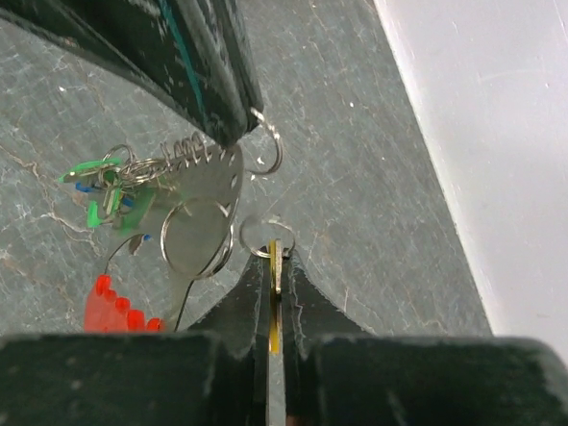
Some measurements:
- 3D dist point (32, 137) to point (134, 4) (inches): 13.5
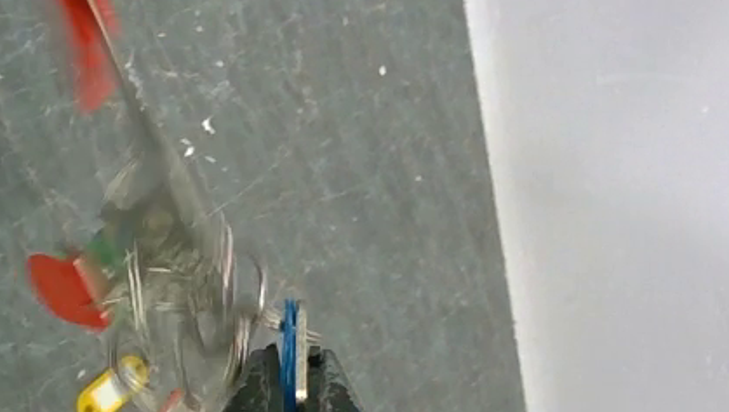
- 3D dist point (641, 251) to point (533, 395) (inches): 7.4
